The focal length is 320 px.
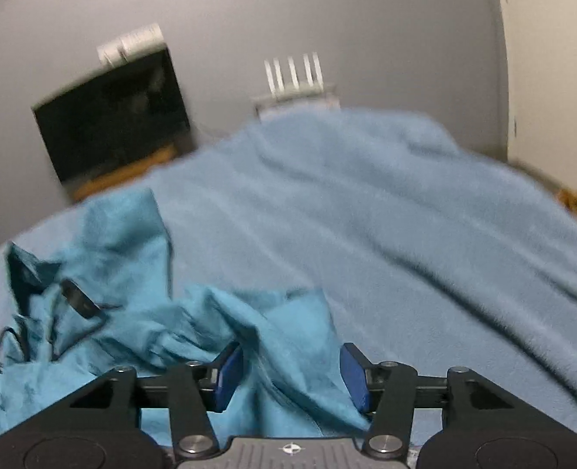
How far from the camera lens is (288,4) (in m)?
1.713

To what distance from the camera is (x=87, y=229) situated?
1.245 feet

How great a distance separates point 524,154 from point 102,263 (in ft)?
9.270

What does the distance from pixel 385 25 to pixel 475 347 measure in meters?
2.305

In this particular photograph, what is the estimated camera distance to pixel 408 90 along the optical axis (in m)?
2.078

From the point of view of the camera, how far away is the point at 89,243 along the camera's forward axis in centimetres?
37.1

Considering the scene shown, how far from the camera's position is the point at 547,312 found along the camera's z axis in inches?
7.88

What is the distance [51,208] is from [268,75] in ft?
5.659

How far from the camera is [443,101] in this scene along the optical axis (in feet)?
7.047

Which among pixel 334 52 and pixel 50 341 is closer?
pixel 50 341

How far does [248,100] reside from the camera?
194.9cm

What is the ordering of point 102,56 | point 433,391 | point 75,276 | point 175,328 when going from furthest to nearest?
1. point 102,56
2. point 75,276
3. point 175,328
4. point 433,391

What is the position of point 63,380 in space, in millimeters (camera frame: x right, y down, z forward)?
(-183, 110, 200)

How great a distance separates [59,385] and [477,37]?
2.952 metres

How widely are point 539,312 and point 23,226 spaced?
273.3 cm

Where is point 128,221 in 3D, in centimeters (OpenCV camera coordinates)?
(-20.8, -2.2, 39.6)

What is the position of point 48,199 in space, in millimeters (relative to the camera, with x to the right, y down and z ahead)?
(-1685, -306, 1858)

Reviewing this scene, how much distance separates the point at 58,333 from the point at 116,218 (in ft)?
0.591

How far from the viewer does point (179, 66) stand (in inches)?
69.51

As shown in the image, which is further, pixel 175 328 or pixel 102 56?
pixel 102 56

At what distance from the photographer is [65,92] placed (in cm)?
150.0

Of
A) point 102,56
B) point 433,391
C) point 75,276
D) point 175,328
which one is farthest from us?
point 102,56

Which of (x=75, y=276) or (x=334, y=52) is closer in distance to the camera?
(x=75, y=276)
